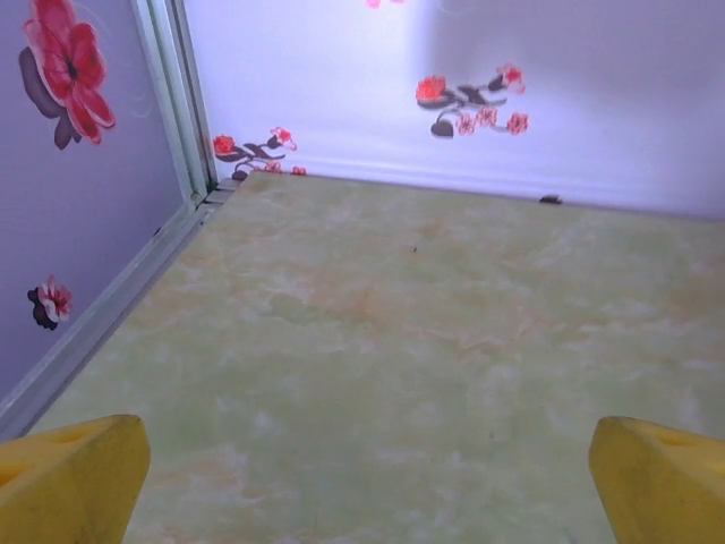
Query: quick q: pixel (x=596, y=315) farther from cam than pixel (x=385, y=91)? (Y/N)
Result: N
Query: Checking: how far is pixel (x=423, y=414) from my camera right now in inches?
Result: 10.8
Query: Give the 3D distance separating pixel (x=385, y=91) and pixel (x=116, y=92). Measure in inches.
Result: 10.0
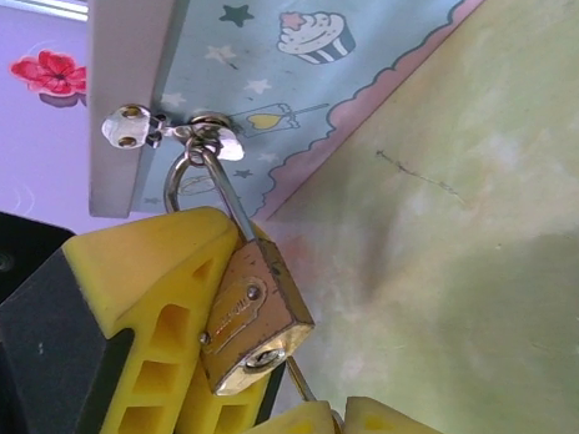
Query: quick q: pixel (x=66, y=237) farther from cam than pixel (x=471, y=342)? (Y/N)
Result: Y
Query: Checking: how far is pixel (x=44, y=50) from my camera right now in inches?
Result: 29.2
Query: Give the 3D distance separating pixel (x=216, y=382) and pixel (x=227, y=127). Measure in inches.
Result: 2.7
